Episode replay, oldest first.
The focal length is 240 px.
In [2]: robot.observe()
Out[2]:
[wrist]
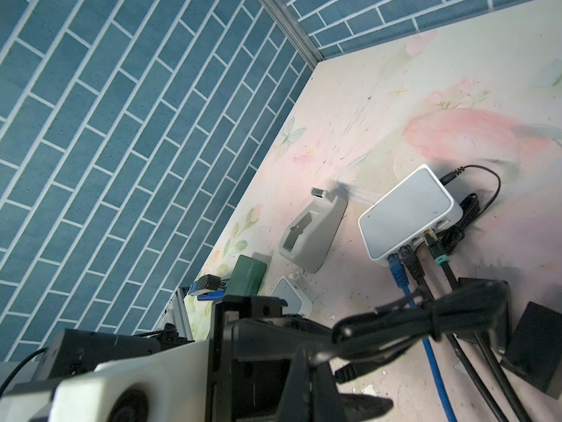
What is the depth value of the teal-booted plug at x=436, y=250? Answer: 21.2 centimetres
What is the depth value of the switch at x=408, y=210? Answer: 24.9 centimetres
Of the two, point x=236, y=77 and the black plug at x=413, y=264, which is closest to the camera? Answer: the black plug at x=413, y=264
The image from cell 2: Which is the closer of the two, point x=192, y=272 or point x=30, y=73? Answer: point x=30, y=73
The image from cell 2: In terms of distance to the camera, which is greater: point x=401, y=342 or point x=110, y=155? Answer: point x=110, y=155
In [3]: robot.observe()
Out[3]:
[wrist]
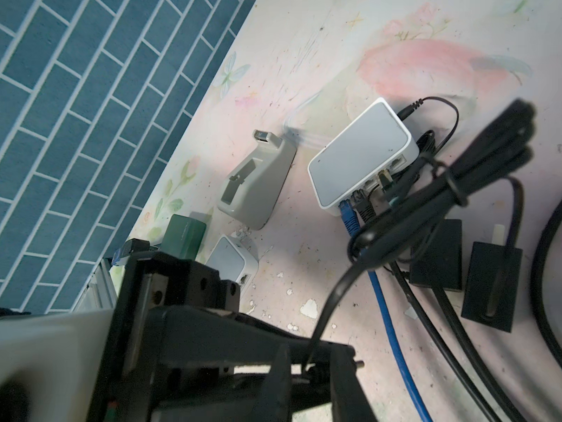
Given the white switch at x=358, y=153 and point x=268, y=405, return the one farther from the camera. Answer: the white switch at x=358, y=153
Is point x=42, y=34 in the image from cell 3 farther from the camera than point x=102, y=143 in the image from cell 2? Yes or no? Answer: no
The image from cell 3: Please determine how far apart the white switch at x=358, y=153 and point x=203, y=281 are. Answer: 17.4 centimetres
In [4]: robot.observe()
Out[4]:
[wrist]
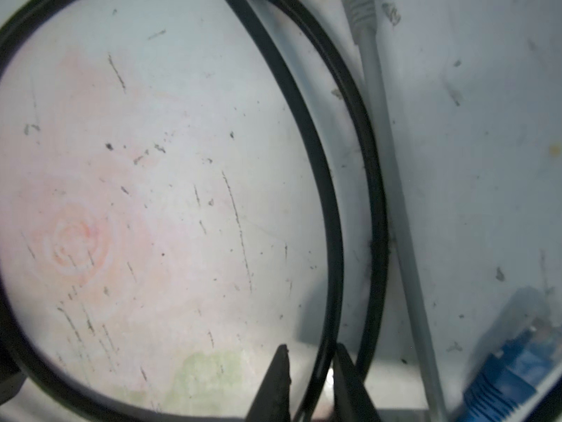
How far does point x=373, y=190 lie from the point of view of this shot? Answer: 8.8 centimetres
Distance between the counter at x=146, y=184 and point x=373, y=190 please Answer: 10.3 centimetres
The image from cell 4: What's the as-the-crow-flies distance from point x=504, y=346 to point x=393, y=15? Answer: 12.6 centimetres
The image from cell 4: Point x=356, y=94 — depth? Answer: 8.9 centimetres
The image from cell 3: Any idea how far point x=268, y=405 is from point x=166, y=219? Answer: 48.6 centimetres
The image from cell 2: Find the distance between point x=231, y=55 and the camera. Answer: 62.2 centimetres
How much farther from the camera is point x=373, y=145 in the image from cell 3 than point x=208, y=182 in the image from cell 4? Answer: 10.7 centimetres
